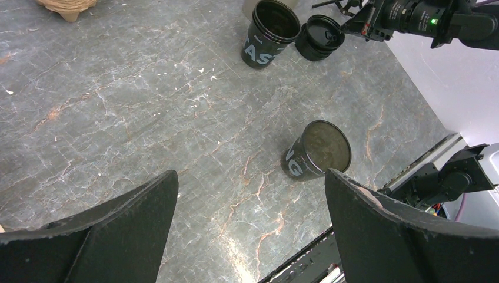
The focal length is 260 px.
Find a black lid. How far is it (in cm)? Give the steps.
Pixel: (321, 38)
Endpoints: (302, 54), (335, 21)
Apparent size = √((335 − 302)² + (54 − 21)²) = 47 px
Physical size ≈ 10.6 cm
Depth = focal length × physical size ÷ apparent size = 260 × 10.6 ÷ 47 = 58.6 cm
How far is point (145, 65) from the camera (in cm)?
42.0
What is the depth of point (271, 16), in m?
0.457
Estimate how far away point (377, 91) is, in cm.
64.7
